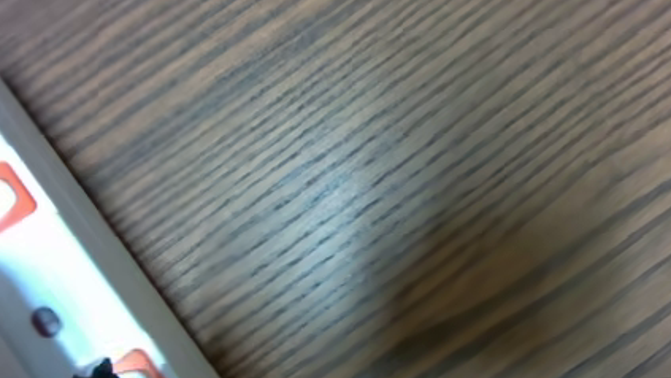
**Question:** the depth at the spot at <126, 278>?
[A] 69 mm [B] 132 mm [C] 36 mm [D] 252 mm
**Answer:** B

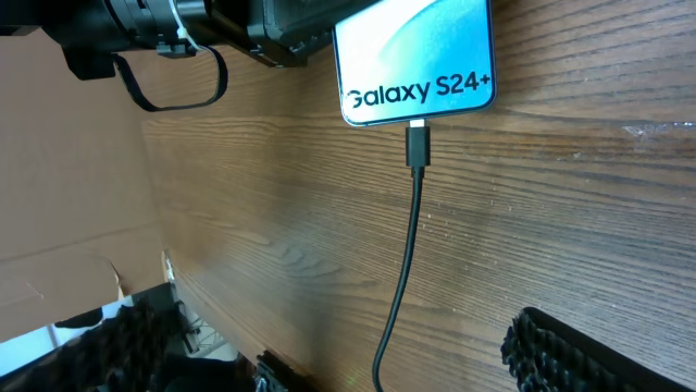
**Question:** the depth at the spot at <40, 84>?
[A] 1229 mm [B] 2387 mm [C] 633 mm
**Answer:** C

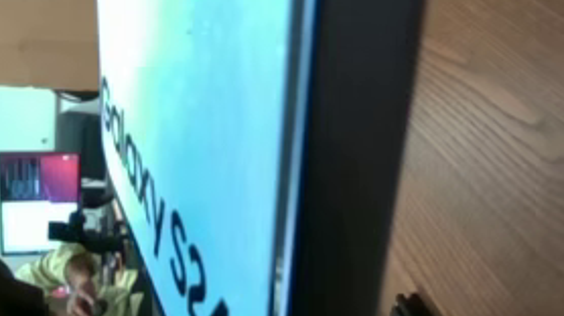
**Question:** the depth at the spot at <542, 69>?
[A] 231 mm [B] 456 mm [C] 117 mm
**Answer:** B

